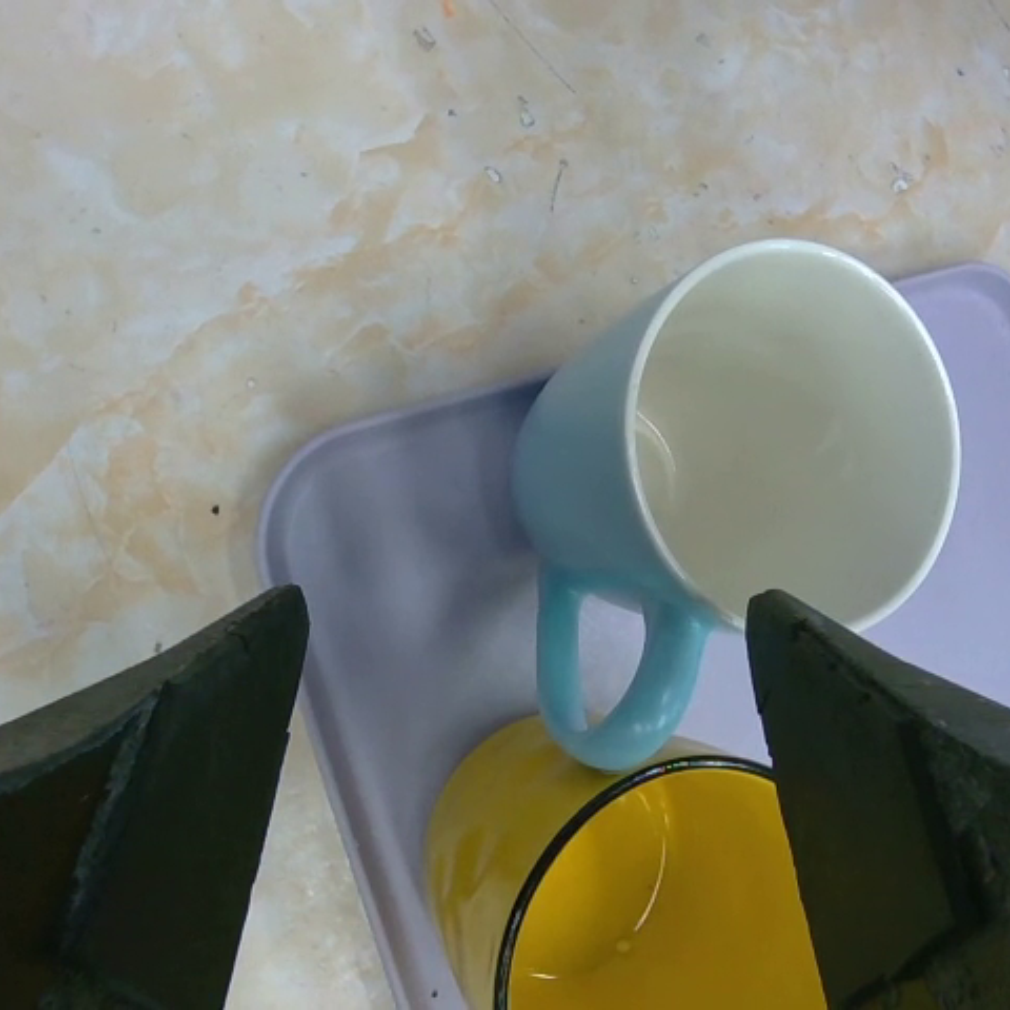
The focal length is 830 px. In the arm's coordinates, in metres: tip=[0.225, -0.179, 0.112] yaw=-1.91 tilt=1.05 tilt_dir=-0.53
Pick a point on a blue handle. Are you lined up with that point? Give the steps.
Blue handle: pixel (634, 731)
Spot straight below the gripper: (428, 617)
Offset right in the picture ≈ 0.025 m
Offset up in the picture ≈ -0.023 m
Picture right, in the arm's axes = (cos(yaw), sin(yaw)) = (cos(-1.91), sin(-1.91)) = (-0.333, -0.943)
Picture up, in the arm's axes = (-sin(yaw), cos(yaw)) = (0.943, -0.333)
Move = offset right × picture right + offset up × picture up = 0.025 × (-0.333, -0.943) + (-0.023) × (0.943, -0.333) = (-0.030, -0.016) m
Goal = tip + move = (0.225, -0.179) + (-0.030, -0.016) = (0.195, -0.195) m
Distance to move = √((-0.030)² + (-0.016)²) = 0.034 m
Lined up (within 0.02 m)? 0.034 ≥ 0.02, so no
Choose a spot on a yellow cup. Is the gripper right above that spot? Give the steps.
Yellow cup: pixel (588, 889)
Spot straight below the gripper: (428, 617)
Offset right in the picture ≈ 0.047 m
Offset up in the picture ≈ -0.079 m
Picture right, in the arm's axes = (cos(yaw), sin(yaw)) = (cos(-1.91), sin(-1.91)) = (-0.333, -0.943)
Picture up, in the arm's axes = (-sin(yaw), cos(yaw)) = (0.943, -0.333)
Move = offset right × picture right + offset up × picture up = 0.047 × (-0.333, -0.943) + (-0.079) × (0.943, -0.333) = (-0.090, -0.018) m
Goal = tip + move = (0.225, -0.179) + (-0.090, -0.018) = (0.135, -0.197) m
Distance to move = √((-0.090)² + (-0.018)²) = 0.092 m
Lined up (within 0.02 m)? 0.092 ≥ 0.02, so no
